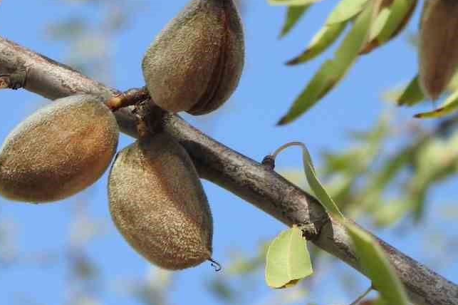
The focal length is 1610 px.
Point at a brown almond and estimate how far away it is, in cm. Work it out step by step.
Pixel: (161, 203)
Edge pixels: (136, 141), (187, 266)
Apparent size = √((187 − 136)² + (266 − 141)²) = 135 px
Physical size ≈ 3.6 cm
Depth = focal length × physical size ÷ apparent size = 1610 × 3.6 ÷ 135 = 42.9 cm
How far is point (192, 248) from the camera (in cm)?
42.5
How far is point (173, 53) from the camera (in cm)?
42.6
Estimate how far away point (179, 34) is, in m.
0.43
